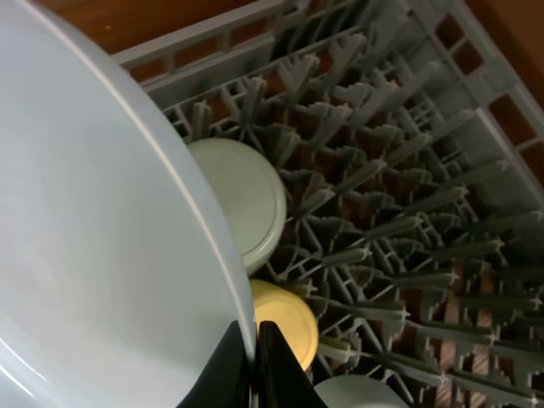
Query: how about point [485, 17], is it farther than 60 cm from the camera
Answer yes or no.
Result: No
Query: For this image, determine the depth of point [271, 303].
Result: 22.9 cm
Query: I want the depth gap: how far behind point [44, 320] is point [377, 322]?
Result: 21.5 cm
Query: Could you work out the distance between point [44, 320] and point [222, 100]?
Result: 27.4 cm
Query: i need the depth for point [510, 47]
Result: 36.0 cm
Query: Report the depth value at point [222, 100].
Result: 36.6 cm
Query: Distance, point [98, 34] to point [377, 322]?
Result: 37.5 cm
